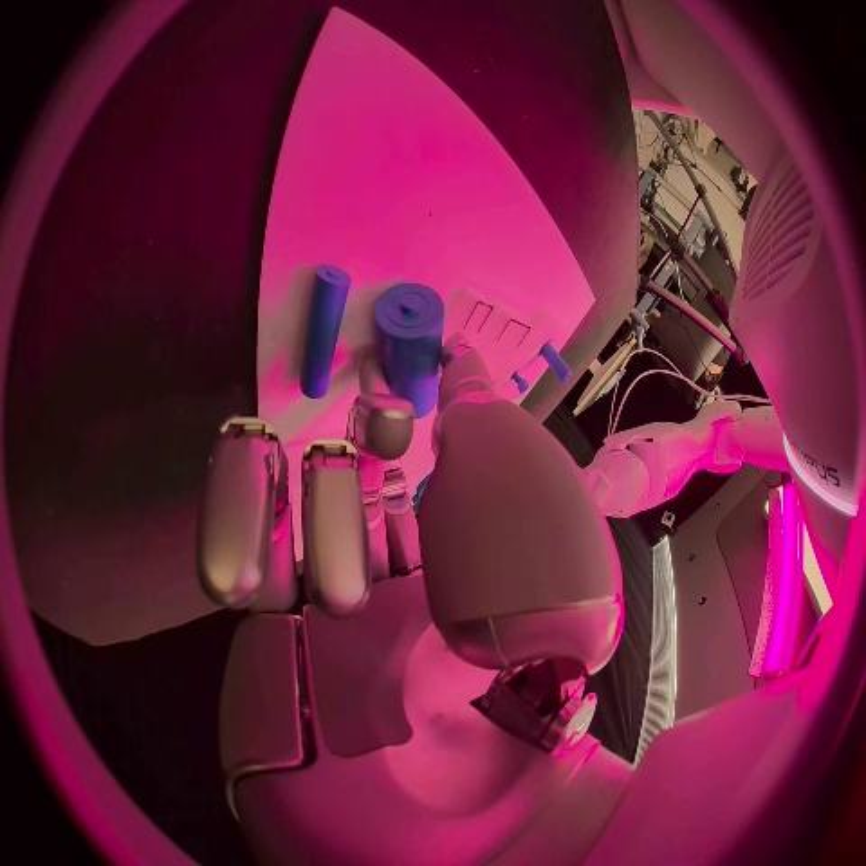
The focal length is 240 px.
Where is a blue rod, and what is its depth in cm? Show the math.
Position in the image: (322, 331)
Endpoints: (314, 398), (333, 268)
Apparent size = sqrt((333 - 314)^2 + (398 - 268)^2) = 131 px
Real size: about 4.9 cm
Distance from the camera = focal length * real size / apparent size = 240 * 4.9 / 131 = 9.0 cm
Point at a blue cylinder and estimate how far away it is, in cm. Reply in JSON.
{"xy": [412, 341], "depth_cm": 11.0}
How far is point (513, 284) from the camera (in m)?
0.161
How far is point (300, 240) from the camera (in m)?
0.072
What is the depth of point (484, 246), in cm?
12.3
